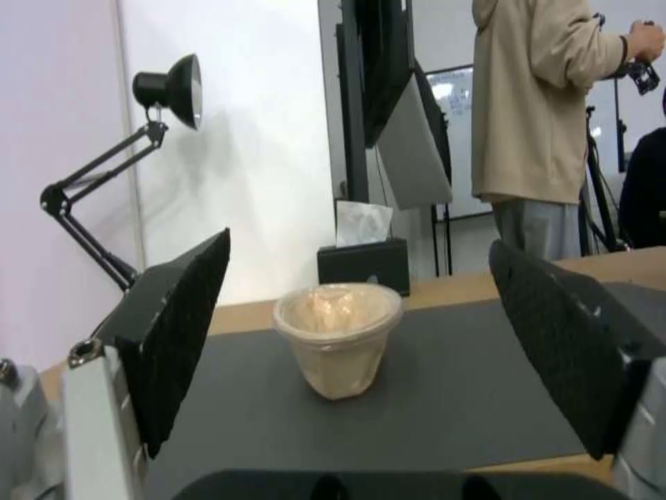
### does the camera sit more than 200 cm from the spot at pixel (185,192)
No.

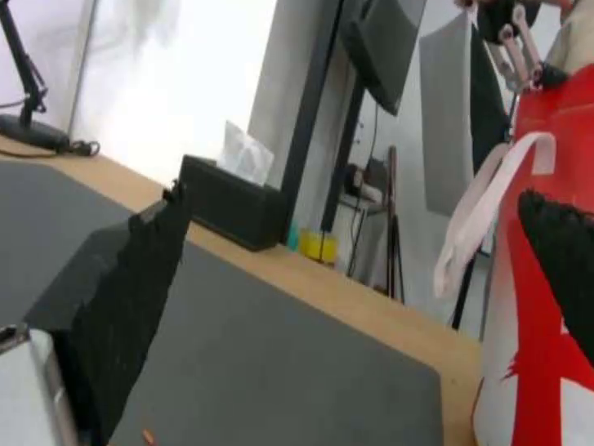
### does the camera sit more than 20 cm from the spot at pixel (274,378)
Yes.

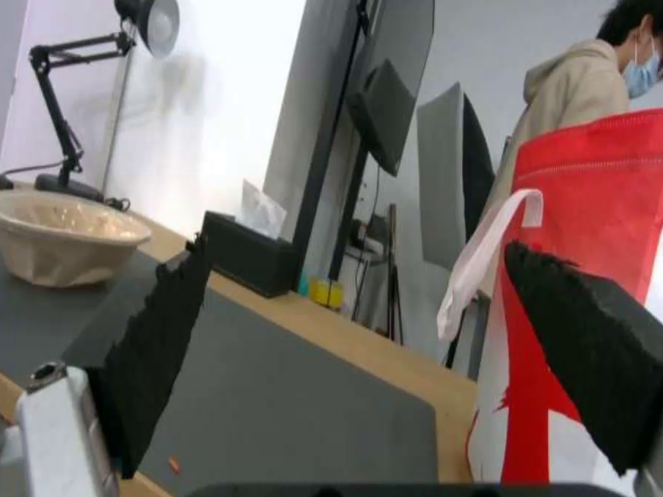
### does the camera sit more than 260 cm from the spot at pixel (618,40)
No.

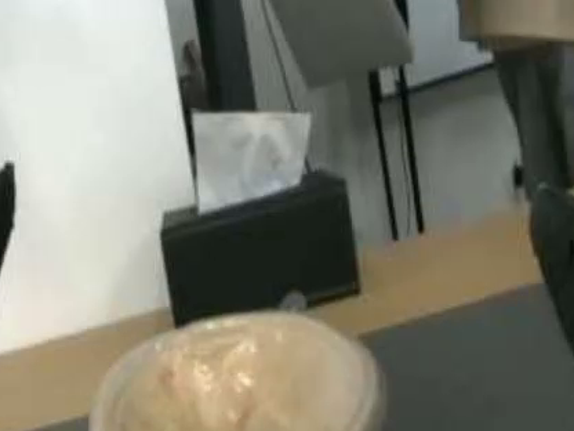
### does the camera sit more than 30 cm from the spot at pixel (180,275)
Yes.

